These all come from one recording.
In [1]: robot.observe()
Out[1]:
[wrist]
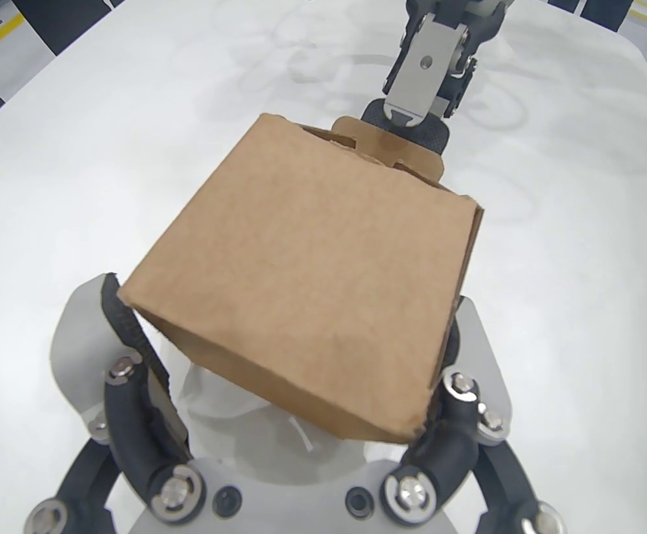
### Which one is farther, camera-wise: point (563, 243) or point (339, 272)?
Point (563, 243) is deeper.

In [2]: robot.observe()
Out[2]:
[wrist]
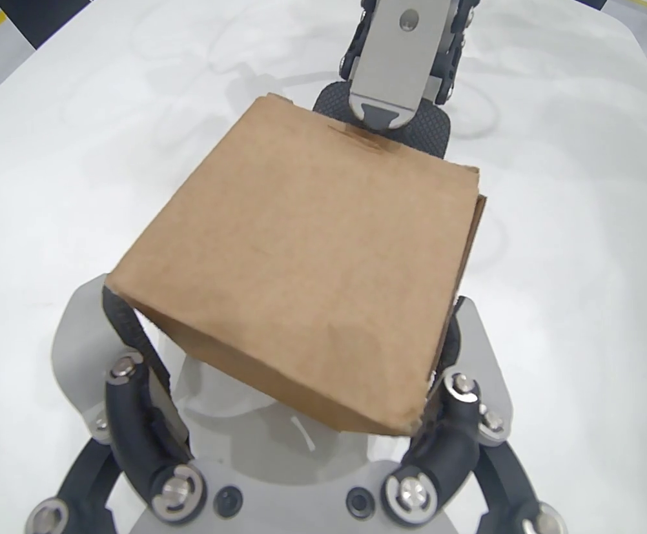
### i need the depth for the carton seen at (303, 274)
Maybe 8.1 cm.

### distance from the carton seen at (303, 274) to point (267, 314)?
It comes to 1.4 cm.

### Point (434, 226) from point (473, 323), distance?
Just about 3.7 cm.

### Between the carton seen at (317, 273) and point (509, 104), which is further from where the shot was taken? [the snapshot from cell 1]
My answer is point (509, 104).

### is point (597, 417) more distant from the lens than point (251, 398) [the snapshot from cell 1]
Yep.

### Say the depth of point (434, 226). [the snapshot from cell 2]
9.8 cm.

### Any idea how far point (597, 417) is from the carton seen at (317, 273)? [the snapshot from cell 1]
Close to 18.0 cm.

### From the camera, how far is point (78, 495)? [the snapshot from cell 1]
It's about 6.2 cm away.

